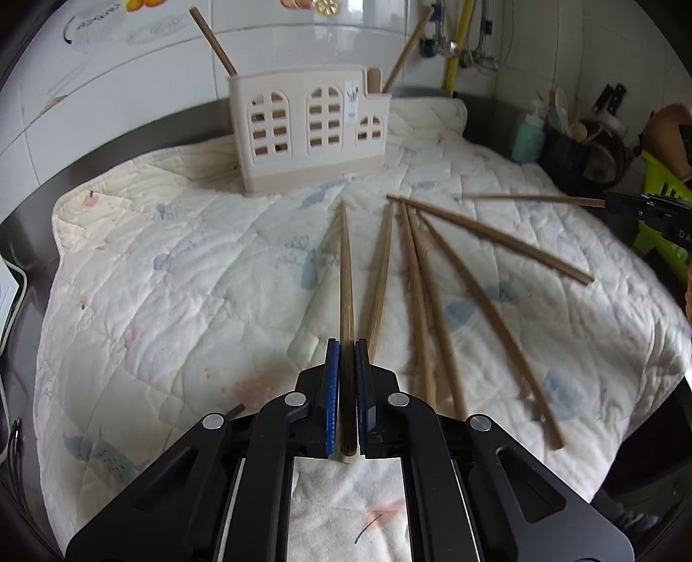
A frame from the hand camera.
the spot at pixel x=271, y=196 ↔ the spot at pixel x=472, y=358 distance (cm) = 25.6
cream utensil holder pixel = x=303, y=130
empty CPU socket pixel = Not found.
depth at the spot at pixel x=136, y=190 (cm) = 26.1
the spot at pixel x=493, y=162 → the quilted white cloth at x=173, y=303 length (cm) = 52.0
